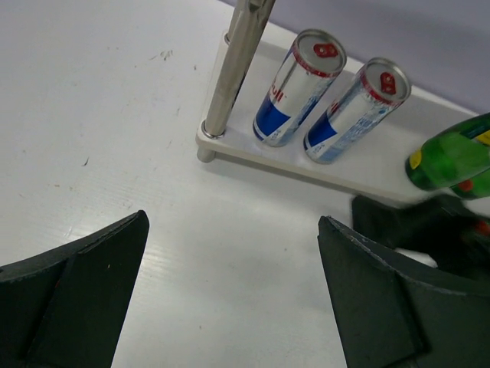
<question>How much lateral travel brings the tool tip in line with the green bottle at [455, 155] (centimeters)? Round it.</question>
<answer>Right 25 centimeters.</answer>
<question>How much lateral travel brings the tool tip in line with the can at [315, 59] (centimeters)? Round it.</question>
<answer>Right 7 centimeters.</answer>
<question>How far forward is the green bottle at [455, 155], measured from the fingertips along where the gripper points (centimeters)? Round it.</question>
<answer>17 centimeters.</answer>
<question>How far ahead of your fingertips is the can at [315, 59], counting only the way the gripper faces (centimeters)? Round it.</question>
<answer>17 centimeters.</answer>
